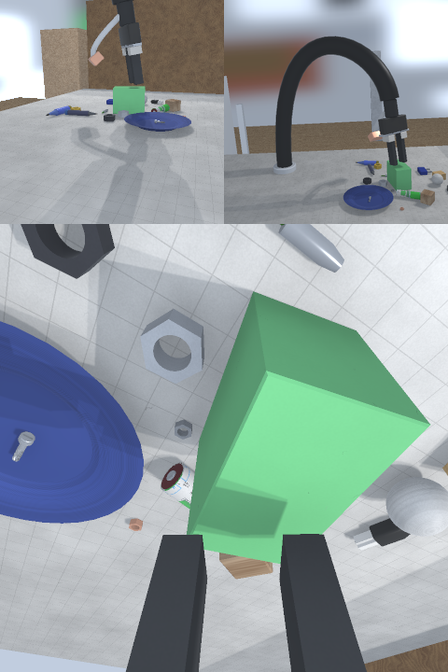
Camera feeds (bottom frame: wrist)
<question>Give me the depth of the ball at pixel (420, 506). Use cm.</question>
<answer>17.6</answer>
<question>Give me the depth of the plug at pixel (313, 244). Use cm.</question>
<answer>10.9</answer>
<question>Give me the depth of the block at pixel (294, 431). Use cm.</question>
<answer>8.6</answer>
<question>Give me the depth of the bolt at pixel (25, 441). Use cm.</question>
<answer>17.3</answer>
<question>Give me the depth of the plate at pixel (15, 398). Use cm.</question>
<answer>16.2</answer>
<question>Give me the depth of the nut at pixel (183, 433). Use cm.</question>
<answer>17.7</answer>
